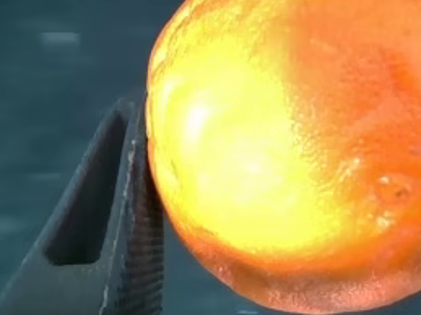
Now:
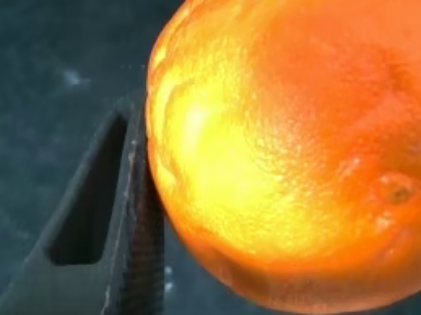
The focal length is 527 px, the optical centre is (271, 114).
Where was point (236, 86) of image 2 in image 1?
moved
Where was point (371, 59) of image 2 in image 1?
moved
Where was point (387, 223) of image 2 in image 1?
moved
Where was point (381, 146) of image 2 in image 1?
moved
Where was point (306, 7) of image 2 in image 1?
moved
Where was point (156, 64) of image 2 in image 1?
on the gripper
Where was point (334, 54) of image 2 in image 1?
moved
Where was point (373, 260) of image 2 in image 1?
moved
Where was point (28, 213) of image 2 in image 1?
out of view
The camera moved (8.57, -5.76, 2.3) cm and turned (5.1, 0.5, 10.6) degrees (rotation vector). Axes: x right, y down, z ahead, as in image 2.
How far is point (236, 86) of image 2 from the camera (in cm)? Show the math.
Match in image 1: it moved, so can't triangulate
Estimated depth: about 8.0 cm
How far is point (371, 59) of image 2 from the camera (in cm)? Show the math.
Match in image 1: it moved, so can't triangulate
Estimated depth: about 7.8 cm
